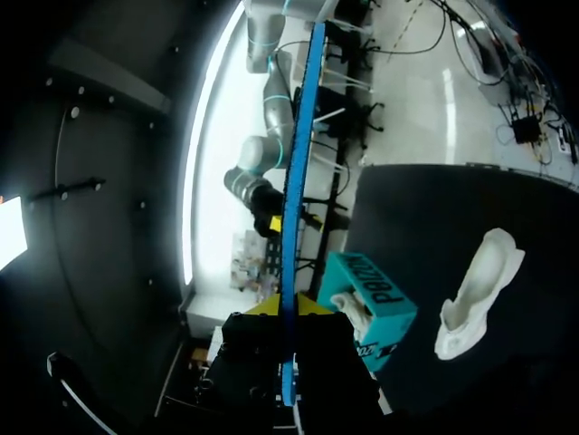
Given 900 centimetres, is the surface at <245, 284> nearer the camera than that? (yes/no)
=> yes
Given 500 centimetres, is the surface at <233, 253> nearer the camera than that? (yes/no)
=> yes
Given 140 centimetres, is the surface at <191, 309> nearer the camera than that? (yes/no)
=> no
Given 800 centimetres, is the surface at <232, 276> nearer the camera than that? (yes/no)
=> yes
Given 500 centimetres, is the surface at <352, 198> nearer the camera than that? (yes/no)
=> yes
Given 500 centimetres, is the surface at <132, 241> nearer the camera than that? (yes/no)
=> yes
